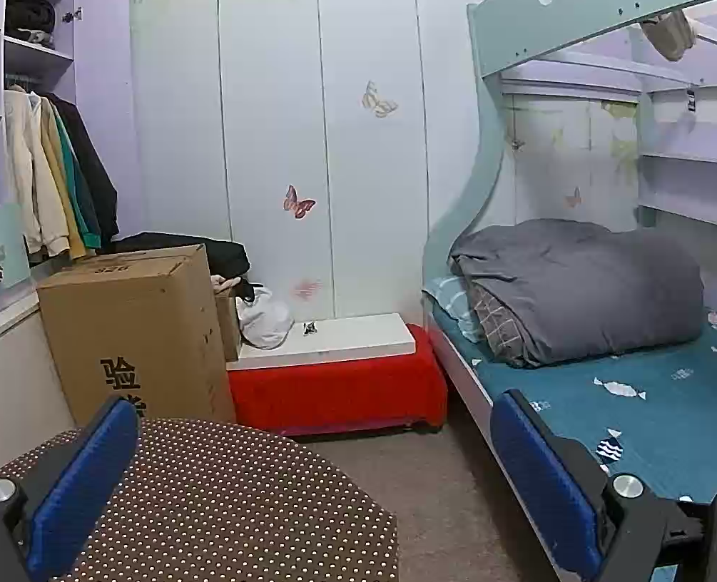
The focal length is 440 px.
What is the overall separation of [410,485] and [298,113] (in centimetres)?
142.3

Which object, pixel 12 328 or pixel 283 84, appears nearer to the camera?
pixel 12 328

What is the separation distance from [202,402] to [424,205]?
1.141 metres

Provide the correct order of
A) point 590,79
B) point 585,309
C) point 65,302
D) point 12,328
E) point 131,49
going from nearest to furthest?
point 12,328, point 65,302, point 585,309, point 131,49, point 590,79

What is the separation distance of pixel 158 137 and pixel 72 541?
5.851ft

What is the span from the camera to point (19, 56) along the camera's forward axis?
1030 millimetres

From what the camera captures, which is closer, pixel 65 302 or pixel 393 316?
pixel 65 302

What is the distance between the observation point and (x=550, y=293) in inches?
48.76

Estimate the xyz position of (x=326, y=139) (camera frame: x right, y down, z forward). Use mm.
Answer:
(-118, -588, 1636)

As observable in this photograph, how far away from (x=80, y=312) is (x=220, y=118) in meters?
0.950

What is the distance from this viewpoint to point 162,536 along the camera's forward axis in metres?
0.388

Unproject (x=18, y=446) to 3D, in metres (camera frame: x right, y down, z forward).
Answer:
(-0.855, 0.415, 0.824)

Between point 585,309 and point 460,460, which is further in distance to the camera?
point 460,460

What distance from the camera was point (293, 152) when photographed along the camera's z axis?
5.372ft

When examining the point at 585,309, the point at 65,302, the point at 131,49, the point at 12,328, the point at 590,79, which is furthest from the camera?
the point at 590,79

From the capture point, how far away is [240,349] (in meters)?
1.562

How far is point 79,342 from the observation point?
3.363 ft

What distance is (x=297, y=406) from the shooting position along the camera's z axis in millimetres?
1541

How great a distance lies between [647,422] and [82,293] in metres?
1.493

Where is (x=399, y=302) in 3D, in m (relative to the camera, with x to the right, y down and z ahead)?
(0.173, 0.050, 1.866)

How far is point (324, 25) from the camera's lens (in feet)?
4.910

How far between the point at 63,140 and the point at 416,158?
131.3cm

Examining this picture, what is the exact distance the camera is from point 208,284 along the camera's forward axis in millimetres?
1306
